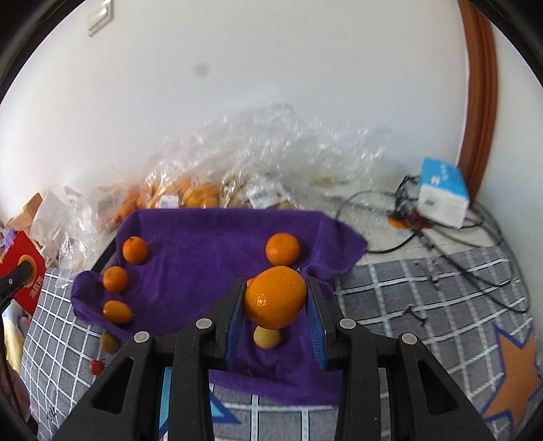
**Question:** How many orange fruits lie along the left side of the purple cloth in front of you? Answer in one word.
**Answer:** Three

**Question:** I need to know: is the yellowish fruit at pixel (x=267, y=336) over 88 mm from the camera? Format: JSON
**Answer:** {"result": true}

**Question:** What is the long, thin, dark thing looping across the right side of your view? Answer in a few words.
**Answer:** A black cable

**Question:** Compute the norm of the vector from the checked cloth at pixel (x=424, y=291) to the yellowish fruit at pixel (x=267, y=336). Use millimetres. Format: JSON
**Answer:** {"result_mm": 176}

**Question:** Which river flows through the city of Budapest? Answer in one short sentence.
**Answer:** The Danube flows through Budapest.

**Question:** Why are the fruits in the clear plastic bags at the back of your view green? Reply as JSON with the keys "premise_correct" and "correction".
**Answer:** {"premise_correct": false, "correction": "The fruits in the clear plastic bags are orange, not green."}

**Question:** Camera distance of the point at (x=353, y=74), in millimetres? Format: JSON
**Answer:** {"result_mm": 271}

